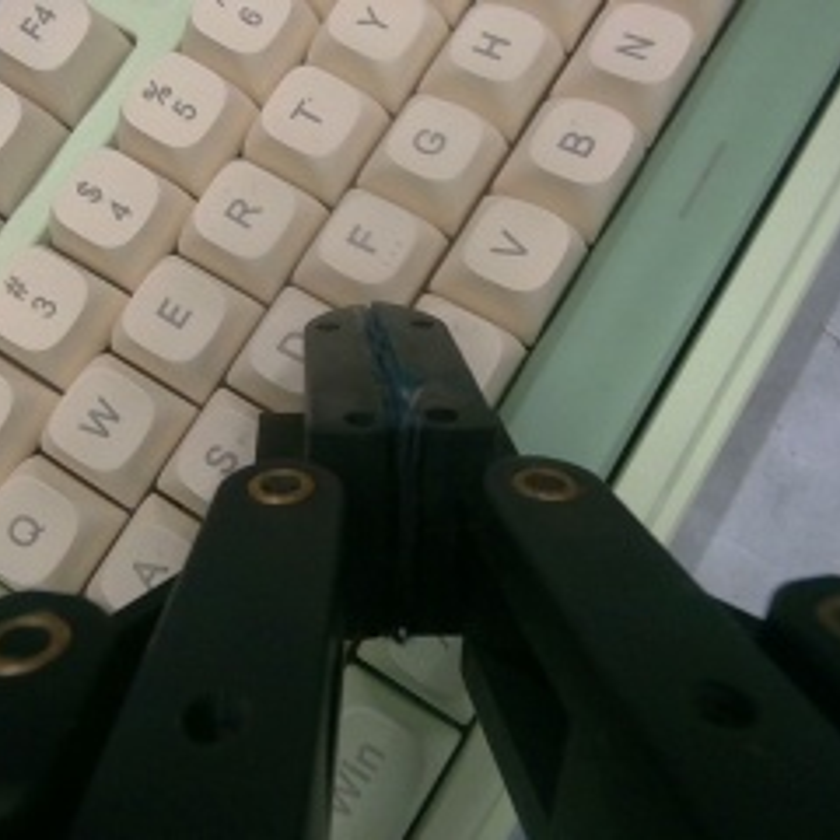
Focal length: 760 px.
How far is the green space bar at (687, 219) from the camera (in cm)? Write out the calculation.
Actual span ≈ 1.7 cm
Edge pixels: (635, 189), (737, 248)
Span in the image = √((737 − 635)² + (248 − 189)²) = 118 px
Depth = focal length × actual span / span in the image = 760 × 1.7 / 118 = 10.9 cm
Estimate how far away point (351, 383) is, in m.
0.088
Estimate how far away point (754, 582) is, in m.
0.120
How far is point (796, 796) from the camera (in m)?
0.046
